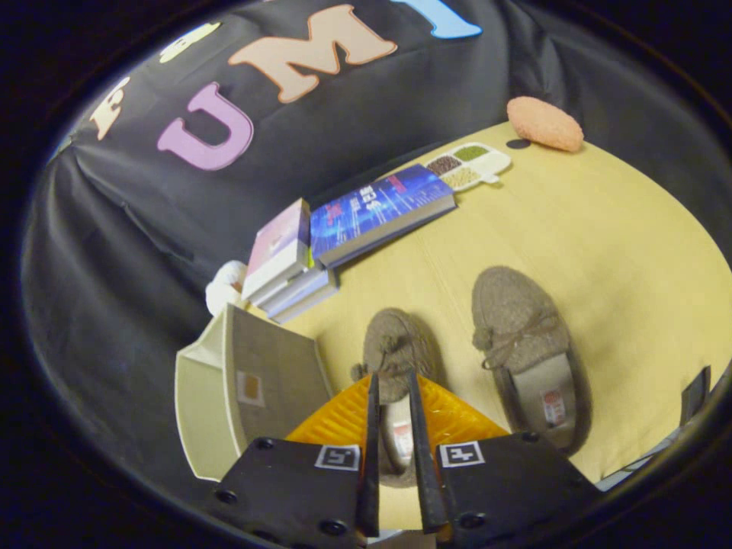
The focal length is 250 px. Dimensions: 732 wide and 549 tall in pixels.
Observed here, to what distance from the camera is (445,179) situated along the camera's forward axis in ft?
1.474

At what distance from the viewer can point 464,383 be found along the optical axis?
236mm

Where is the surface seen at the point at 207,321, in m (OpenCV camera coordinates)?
(-0.653, 0.206, 0.856)

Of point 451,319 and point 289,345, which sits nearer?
point 451,319

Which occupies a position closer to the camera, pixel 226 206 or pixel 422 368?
pixel 422 368

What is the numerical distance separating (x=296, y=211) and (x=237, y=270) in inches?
10.79

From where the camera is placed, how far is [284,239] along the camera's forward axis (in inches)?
18.95

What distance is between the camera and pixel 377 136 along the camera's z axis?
62.9 centimetres

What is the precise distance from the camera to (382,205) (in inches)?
17.22

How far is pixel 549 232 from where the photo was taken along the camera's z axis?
0.884 feet

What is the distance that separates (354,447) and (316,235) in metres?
0.438

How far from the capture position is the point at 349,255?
433 mm

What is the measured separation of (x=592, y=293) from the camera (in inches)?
7.65

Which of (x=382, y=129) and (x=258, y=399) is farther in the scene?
(x=382, y=129)

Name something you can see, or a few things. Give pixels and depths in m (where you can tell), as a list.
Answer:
- counter [624, 252]
- storage box [242, 389]: 0.207 m

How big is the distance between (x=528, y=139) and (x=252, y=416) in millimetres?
720

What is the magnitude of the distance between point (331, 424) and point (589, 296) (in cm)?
28.7

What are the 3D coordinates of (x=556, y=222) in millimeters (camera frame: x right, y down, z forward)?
(262, -89, 269)
